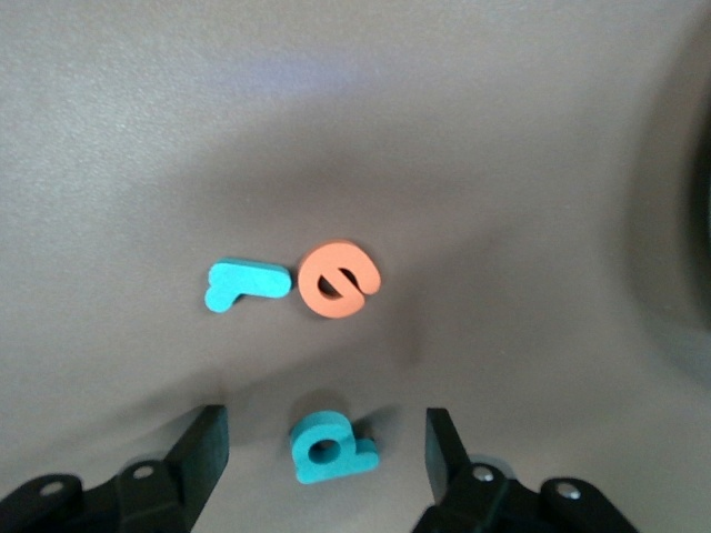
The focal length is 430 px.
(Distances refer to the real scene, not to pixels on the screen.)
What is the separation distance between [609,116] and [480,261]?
0.227 feet

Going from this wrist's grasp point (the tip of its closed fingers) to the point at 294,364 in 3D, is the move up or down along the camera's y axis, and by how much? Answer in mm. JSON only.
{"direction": "up", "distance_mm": 25}

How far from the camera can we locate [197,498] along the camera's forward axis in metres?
0.125

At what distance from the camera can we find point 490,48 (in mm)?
140

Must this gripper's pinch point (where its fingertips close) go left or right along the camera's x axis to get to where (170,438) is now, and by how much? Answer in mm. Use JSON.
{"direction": "left", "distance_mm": 57}

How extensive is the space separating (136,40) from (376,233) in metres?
0.092

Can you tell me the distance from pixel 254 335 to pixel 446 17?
0.402ft

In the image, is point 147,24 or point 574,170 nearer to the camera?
point 147,24

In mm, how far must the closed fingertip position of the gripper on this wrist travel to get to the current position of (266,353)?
38

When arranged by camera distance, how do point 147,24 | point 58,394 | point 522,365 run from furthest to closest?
point 522,365, point 58,394, point 147,24

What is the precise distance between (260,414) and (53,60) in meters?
0.129

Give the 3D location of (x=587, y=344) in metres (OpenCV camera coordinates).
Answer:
(0.094, 0.032, 0.176)

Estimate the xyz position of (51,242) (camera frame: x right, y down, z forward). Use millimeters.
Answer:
(-94, -8, 131)

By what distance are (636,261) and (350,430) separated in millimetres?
130

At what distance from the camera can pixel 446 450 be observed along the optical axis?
123mm

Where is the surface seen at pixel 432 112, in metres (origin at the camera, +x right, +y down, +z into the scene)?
(0.025, -0.052, 0.142)

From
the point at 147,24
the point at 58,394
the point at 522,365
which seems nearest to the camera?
the point at 147,24

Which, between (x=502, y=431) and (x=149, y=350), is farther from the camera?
(x=502, y=431)

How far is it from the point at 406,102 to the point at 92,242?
10.9cm

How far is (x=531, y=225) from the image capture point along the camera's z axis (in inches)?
6.24

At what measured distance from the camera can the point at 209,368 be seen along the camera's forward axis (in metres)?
0.150

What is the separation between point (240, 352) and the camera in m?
0.150

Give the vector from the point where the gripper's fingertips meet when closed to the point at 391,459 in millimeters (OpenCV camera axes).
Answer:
(24, 17, 9)

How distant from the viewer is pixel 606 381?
0.182 m

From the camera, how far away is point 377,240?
0.149 m

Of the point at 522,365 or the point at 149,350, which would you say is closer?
the point at 149,350

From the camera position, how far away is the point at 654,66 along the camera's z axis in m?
0.151
